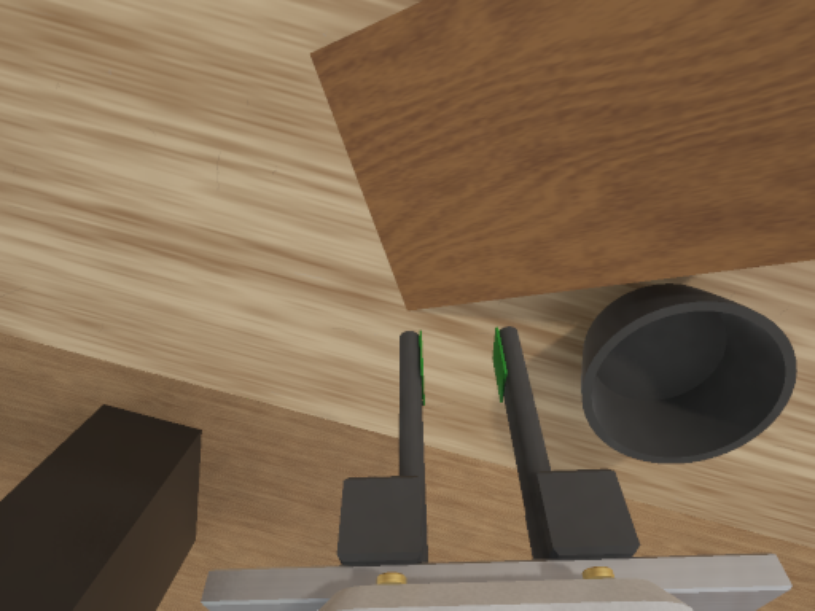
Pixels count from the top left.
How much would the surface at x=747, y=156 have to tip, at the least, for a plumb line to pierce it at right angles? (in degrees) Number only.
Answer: 16
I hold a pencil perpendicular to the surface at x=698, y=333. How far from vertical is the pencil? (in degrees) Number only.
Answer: 0
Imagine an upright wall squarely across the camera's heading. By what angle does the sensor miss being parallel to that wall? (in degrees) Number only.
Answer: 63
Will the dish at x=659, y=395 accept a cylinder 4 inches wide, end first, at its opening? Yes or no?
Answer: No
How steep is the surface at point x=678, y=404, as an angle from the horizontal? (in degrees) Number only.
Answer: 74
